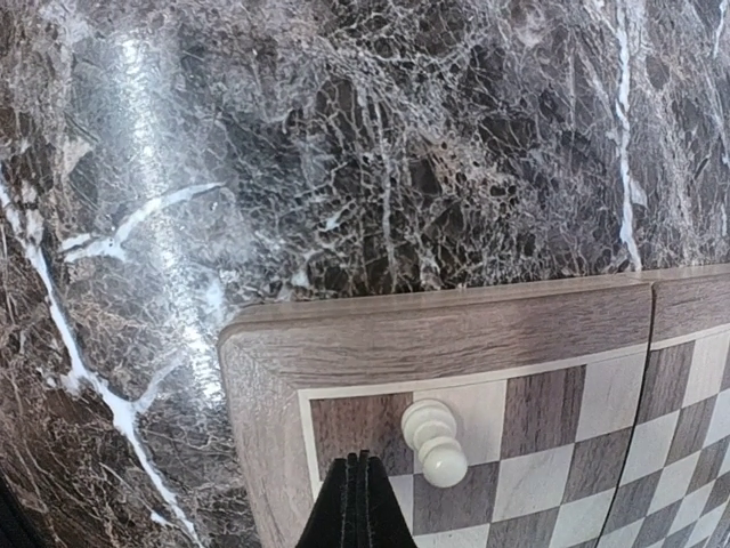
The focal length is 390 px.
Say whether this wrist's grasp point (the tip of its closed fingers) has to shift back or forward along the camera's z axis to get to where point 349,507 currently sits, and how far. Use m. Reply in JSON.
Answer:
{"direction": "back", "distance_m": 0.021}

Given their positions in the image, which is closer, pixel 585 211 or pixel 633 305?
pixel 633 305

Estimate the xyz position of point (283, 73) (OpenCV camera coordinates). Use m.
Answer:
(-0.023, -0.067, 0.117)

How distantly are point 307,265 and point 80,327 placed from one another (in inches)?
3.73

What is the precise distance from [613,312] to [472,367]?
0.052 meters

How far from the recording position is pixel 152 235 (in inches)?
4.84

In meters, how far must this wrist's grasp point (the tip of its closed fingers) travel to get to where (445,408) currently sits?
0.033

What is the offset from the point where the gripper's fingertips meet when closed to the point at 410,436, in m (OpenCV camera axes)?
(0.016, -0.005, 0.013)

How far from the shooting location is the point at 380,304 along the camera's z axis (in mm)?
117

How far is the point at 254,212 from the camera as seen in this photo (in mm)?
124

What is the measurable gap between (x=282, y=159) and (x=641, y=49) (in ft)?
0.525

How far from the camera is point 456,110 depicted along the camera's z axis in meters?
0.121

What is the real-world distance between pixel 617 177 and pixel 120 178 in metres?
0.187

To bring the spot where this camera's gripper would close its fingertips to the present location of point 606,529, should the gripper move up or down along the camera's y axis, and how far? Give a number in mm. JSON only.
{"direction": "down", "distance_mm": 63}

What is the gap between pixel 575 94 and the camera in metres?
0.121

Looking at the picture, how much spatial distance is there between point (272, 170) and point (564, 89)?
111mm

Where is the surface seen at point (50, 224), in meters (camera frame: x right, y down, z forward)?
(-0.118, -0.020, 0.120)

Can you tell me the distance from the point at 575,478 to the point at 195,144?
183 mm

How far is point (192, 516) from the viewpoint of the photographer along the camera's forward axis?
142mm

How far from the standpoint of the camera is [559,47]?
118 mm

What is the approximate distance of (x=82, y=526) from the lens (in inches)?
5.61

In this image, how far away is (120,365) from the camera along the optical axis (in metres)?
0.130

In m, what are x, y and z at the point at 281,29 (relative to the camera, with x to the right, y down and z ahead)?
(-0.025, -0.084, 0.114)
